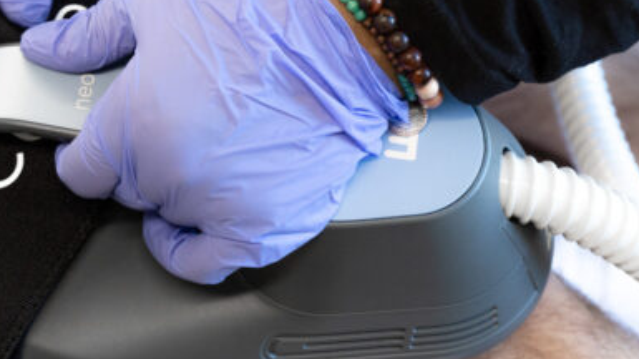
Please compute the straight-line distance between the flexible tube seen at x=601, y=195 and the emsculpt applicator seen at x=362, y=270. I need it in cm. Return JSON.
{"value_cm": 11.0}
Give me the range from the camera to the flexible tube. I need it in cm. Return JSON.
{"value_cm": 68.9}
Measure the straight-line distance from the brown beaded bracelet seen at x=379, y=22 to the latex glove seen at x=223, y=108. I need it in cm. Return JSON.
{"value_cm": 7.7}
